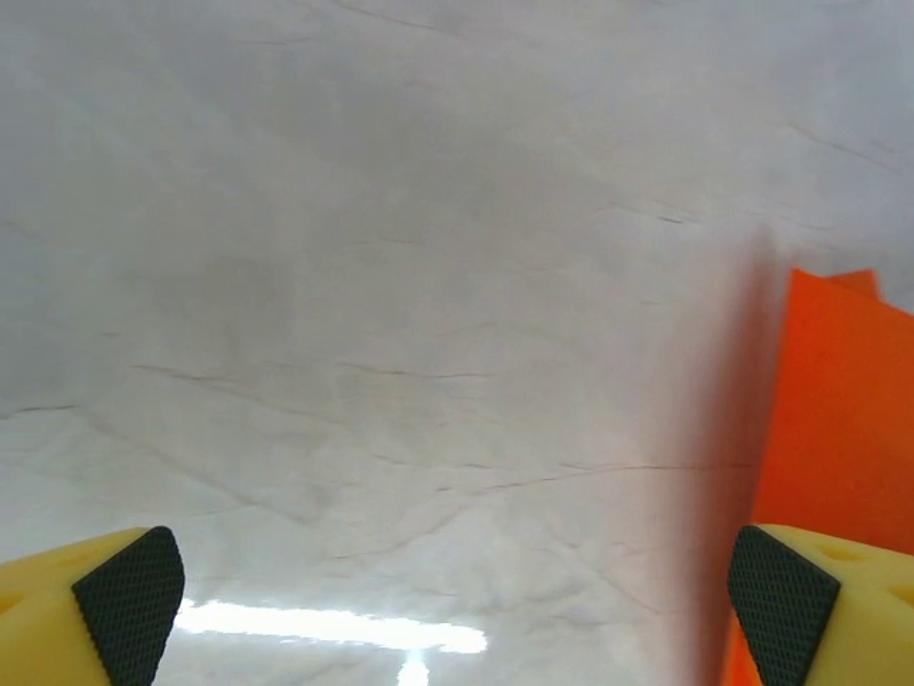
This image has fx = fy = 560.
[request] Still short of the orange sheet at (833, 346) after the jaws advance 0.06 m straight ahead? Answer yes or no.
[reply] Yes
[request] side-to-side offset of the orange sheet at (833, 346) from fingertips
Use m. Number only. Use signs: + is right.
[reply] +0.129
